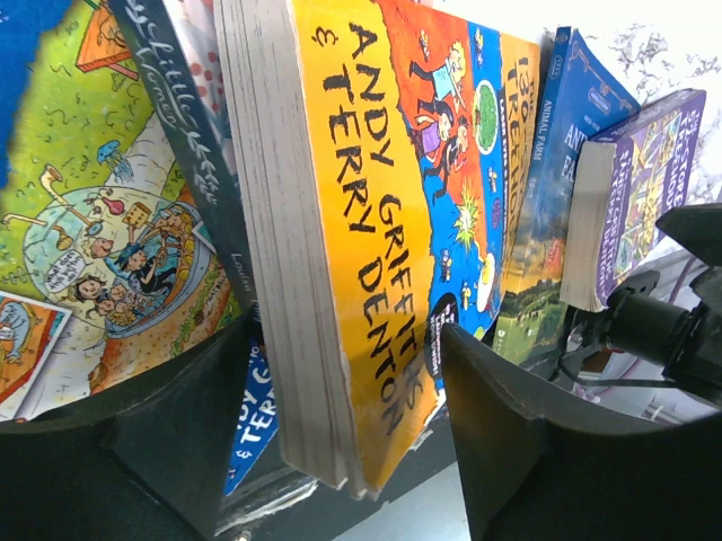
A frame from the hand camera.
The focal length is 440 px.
distance camera the point at x=434, y=121
Use cm. Digits only.
13.9
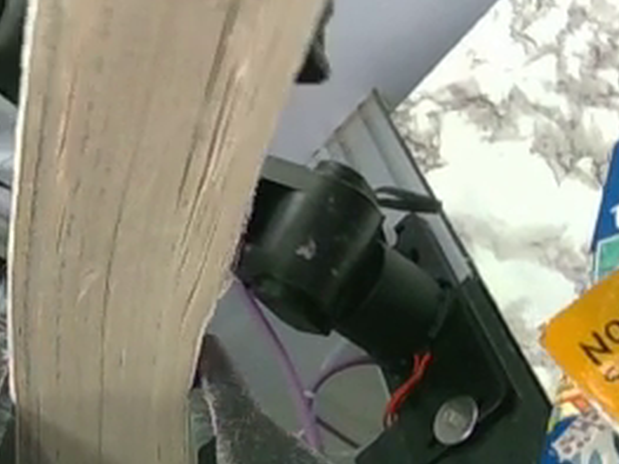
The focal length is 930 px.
distance camera the point at x=88, y=406
Use cm. Digits only.
11.4
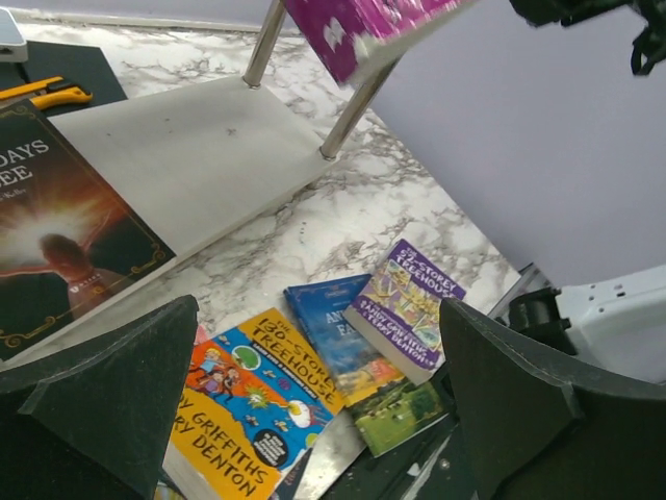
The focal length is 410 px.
distance camera the point at x=130, y=209
Use cm. Digits only.
37.3
